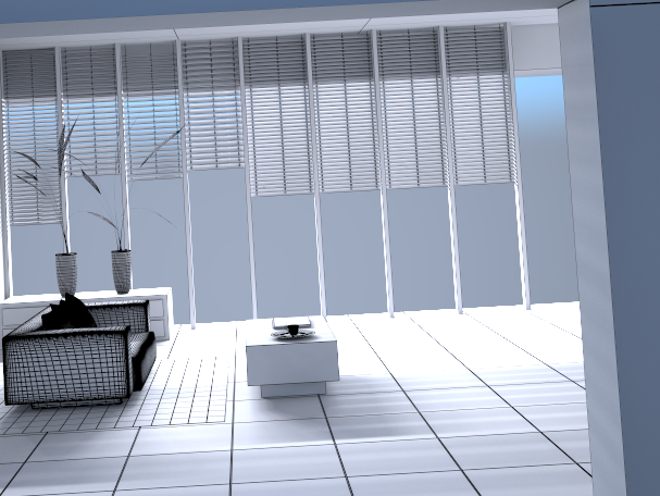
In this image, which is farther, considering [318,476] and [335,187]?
[335,187]

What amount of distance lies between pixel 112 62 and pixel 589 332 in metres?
7.21

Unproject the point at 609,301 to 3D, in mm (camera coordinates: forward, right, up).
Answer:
(3757, 1043, -192)

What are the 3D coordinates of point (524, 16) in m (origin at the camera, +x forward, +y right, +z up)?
(9.91, 2.02, 2.39)

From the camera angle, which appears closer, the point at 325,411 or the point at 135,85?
the point at 325,411

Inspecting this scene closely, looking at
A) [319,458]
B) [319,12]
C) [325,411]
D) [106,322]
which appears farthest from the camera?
[106,322]

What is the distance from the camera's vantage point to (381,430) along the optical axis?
6.08 m

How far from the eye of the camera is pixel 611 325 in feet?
12.3

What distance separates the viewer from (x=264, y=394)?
703cm

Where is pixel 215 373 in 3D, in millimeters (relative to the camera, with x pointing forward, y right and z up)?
(7890, -928, -1004)

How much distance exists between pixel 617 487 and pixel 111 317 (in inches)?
205

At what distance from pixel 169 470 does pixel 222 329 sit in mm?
4685

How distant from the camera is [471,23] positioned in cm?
1014

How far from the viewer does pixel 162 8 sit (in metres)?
3.84

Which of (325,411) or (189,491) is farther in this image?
(325,411)

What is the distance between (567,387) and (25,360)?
3779mm

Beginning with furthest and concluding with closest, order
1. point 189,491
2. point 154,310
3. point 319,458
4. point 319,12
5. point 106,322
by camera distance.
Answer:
point 154,310
point 106,322
point 319,458
point 189,491
point 319,12

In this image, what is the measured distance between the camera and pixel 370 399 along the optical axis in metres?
6.85

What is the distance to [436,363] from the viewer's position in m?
7.94

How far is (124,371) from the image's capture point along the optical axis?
269 inches

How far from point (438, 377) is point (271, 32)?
13.8 feet

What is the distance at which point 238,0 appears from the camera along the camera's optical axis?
387cm

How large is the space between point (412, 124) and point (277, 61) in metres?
1.60
